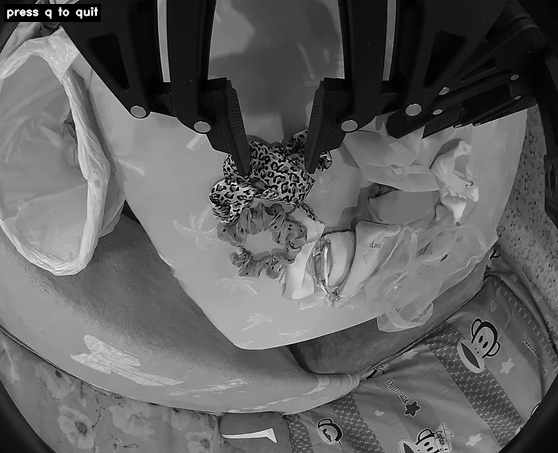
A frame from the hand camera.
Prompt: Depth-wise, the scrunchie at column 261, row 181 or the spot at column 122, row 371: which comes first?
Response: the scrunchie at column 261, row 181

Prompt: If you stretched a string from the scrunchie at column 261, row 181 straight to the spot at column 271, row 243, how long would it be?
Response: about 7.9 cm

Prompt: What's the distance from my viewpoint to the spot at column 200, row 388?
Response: about 34.7 cm

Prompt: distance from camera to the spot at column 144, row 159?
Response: about 13.5 cm

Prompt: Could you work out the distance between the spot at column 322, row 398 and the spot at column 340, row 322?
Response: about 66.4 cm

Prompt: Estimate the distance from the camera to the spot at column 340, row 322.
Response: about 34.0 cm

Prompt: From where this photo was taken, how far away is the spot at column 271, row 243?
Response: about 20.3 cm

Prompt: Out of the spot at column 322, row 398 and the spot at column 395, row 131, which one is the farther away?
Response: the spot at column 322, row 398

